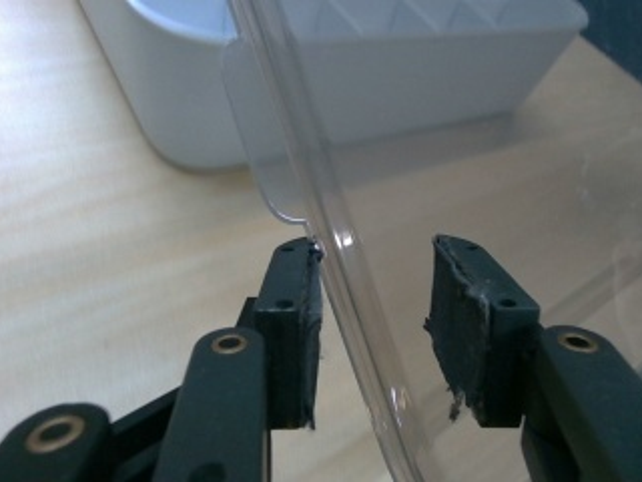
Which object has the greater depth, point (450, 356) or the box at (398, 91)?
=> box at (398, 91)
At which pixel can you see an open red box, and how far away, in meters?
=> not in view
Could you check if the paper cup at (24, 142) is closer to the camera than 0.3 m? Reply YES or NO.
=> no paper cup in this image
